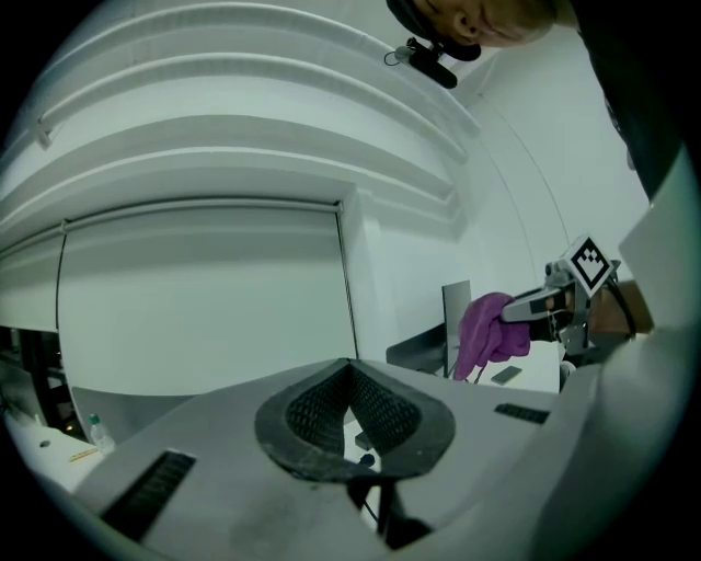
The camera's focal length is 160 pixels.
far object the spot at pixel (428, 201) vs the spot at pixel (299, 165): the spot at pixel (428, 201)
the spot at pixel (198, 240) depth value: 570 mm
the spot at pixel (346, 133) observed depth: 670 mm
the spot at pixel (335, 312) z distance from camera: 825 mm
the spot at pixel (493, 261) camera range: 999 mm
